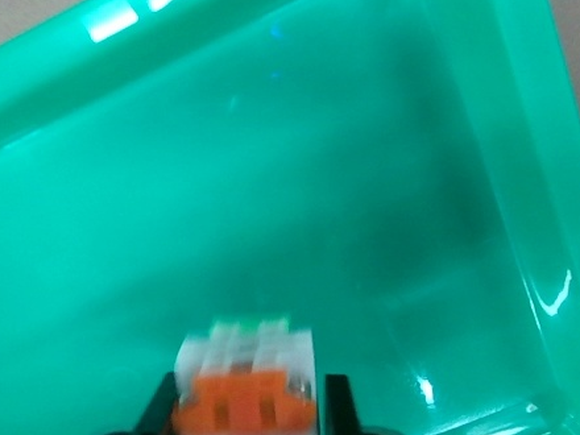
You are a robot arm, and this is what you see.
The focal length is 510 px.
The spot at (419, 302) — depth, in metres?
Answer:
The depth of the spot at (419, 302) is 0.208m.
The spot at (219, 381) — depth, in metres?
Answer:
The depth of the spot at (219, 381) is 0.130m.
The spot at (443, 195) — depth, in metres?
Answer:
The depth of the spot at (443, 195) is 0.191m.
